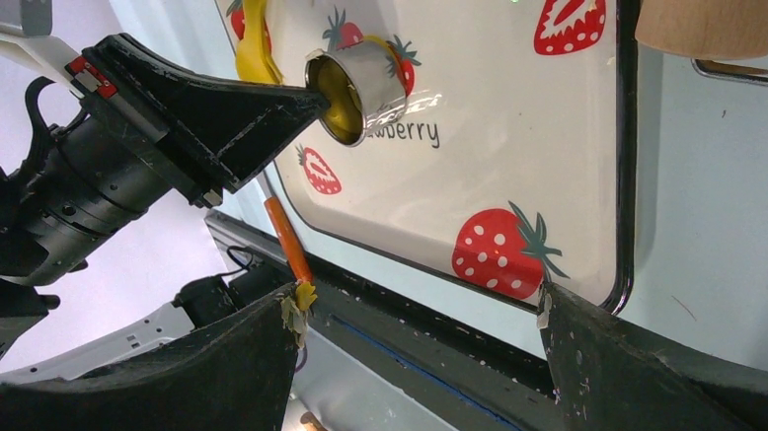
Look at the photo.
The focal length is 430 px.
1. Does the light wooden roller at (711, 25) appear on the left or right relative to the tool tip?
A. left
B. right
B.
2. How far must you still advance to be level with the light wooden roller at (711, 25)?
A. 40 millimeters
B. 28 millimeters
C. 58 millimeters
A.
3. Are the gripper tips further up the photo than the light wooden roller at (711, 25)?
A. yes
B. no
B.
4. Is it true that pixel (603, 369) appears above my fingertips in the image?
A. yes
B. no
B.
